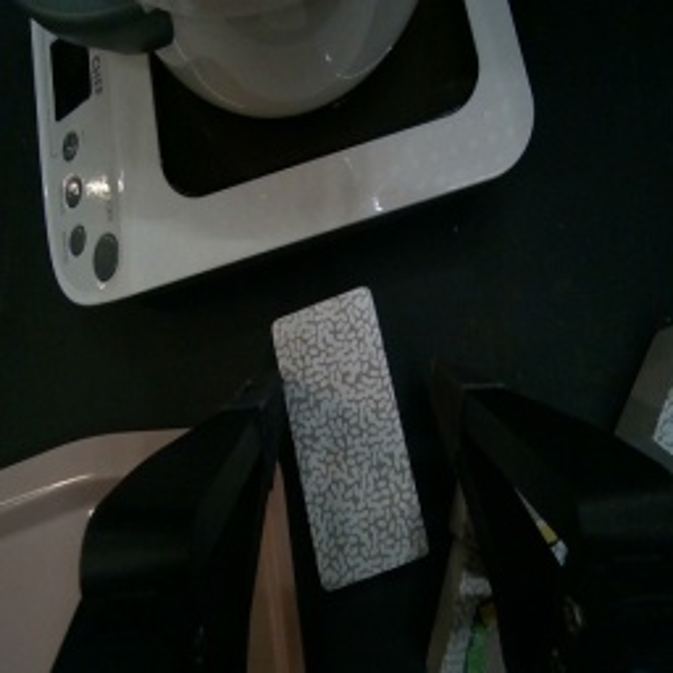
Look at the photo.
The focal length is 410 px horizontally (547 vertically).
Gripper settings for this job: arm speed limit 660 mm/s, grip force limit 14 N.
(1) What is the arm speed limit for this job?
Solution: 660 mm/s
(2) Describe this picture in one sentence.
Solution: A gripper's two dark fingers reach toward a flat, pale patterned rectangle on a dark surface, with a white device with buttons above it and a pinkish tray at the lower left.
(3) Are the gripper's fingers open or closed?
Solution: Open
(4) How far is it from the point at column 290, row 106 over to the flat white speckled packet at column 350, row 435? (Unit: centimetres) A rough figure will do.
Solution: 9
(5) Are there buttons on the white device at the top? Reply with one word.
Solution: Yes
